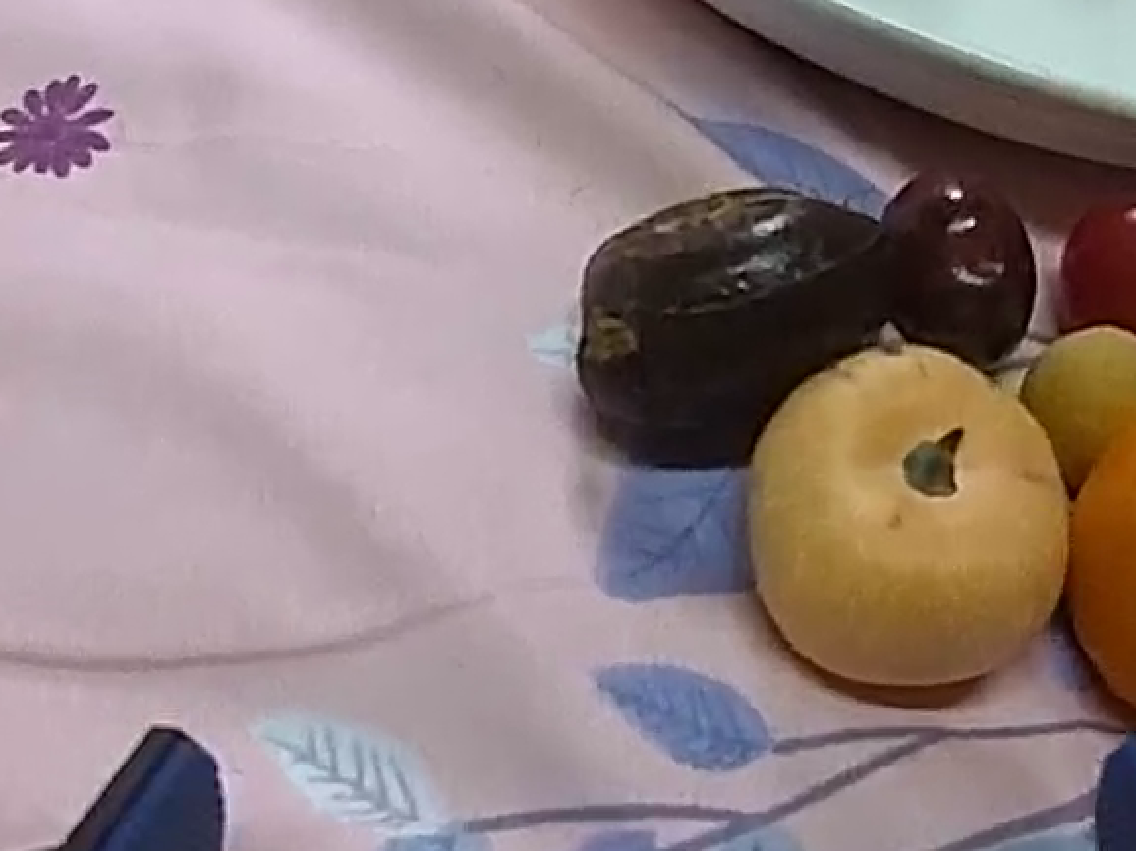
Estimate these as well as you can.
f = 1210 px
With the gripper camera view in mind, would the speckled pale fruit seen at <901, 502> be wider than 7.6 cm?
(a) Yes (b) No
(b)
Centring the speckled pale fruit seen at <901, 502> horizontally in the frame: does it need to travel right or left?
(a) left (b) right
(a)
